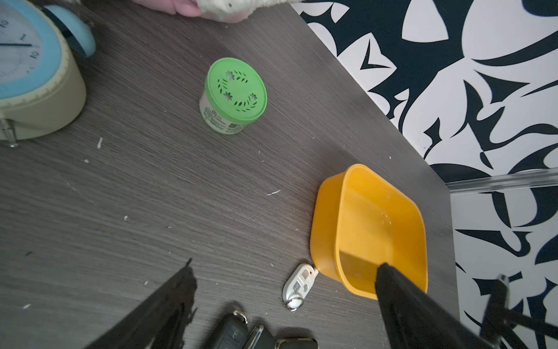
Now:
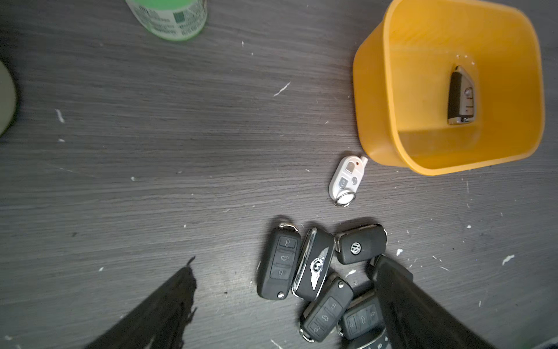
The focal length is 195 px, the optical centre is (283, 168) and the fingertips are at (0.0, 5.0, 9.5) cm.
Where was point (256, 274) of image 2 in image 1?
out of view
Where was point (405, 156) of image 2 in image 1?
[341, 272]
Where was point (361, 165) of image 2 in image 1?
[313, 276]
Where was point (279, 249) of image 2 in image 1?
[225, 339]
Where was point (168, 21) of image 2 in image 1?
[224, 123]
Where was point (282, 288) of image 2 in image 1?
out of view
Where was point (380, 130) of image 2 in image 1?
[327, 246]
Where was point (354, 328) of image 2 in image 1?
out of view
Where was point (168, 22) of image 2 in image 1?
[223, 124]
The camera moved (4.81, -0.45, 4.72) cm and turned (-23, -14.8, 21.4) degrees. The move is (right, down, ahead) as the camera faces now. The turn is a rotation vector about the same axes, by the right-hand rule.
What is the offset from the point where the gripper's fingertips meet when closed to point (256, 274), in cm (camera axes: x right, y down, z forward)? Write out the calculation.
Same point in image 1: out of view, so can't triangulate
Depth ~ 19.9 cm
Right of the camera ~ -2.8 cm
Down from the camera ~ 10.1 cm
Offset = (right, down, depth) - fingertips = (-2.8, 10.1, 19.9) - (0.0, 5.0, 9.5) = (-2.8, 5.1, 10.4) cm
Between the fingers? no
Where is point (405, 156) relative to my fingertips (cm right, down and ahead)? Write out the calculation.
Same point in image 1: (341, 272)
Lens distortion: small, but non-square pixels can throw off triangulation
Depth ~ 16.9 cm
Right of the camera = (x - centre x) * depth / focal length = (405 - 283) * 16.9 / 195 = 10.6 cm
Down from the camera = (y - centre y) * depth / focal length = (156 - 168) * 16.9 / 195 = -1.0 cm
Offset = (right, down, depth) - fingertips = (10.6, -1.0, 16.9) - (0.0, 5.0, 9.5) = (10.6, -6.0, 7.4) cm
Between the fingers? no
